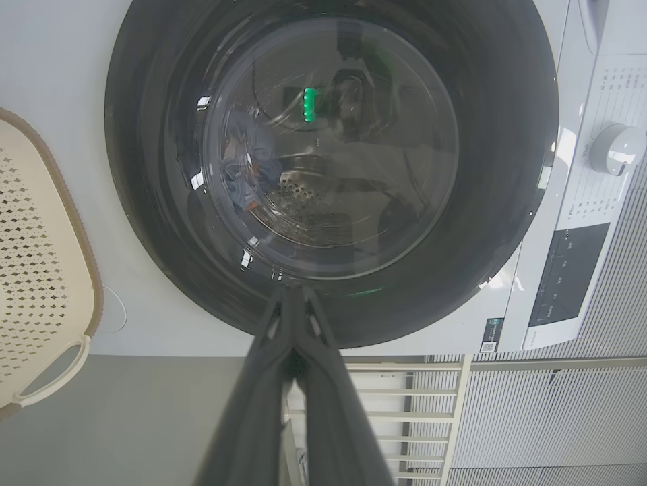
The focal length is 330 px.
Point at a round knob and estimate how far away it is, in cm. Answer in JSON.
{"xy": [618, 147], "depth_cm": 35.0}
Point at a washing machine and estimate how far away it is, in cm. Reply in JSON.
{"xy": [366, 150], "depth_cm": 37.4}
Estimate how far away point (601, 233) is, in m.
0.395
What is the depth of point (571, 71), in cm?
33.4
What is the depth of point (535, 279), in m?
0.412
